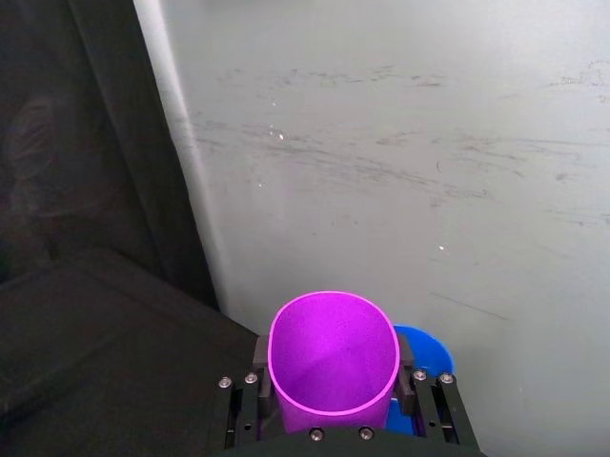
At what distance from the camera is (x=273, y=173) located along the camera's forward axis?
76.5 cm

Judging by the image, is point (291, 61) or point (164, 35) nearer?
point (291, 61)

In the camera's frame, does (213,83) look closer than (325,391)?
No

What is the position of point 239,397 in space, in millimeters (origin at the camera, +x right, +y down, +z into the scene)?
(-24, 62, 137)

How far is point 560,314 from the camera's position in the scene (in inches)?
19.32

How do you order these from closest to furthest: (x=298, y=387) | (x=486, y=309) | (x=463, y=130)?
(x=298, y=387) → (x=463, y=130) → (x=486, y=309)

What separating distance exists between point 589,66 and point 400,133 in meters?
0.223

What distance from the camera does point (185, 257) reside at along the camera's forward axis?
95.1 cm

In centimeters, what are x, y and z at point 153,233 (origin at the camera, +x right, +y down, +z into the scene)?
(-34.0, 1.0, 84.7)

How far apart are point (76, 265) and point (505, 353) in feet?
2.529

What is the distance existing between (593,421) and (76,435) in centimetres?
66.1

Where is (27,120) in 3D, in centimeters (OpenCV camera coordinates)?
(-48.3, -19.0, 64.9)

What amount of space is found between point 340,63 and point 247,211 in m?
0.433

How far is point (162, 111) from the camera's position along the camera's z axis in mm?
839

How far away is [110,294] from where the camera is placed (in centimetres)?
62.0

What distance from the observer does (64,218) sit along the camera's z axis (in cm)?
73.1

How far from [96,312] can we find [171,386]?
222 millimetres

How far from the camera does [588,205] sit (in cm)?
41.9

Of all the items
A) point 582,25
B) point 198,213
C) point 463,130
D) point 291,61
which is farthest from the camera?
point 198,213

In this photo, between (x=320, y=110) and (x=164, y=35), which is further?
(x=164, y=35)

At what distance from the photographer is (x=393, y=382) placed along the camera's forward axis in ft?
0.438

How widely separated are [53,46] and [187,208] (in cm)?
41.3

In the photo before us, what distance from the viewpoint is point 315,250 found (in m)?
0.775
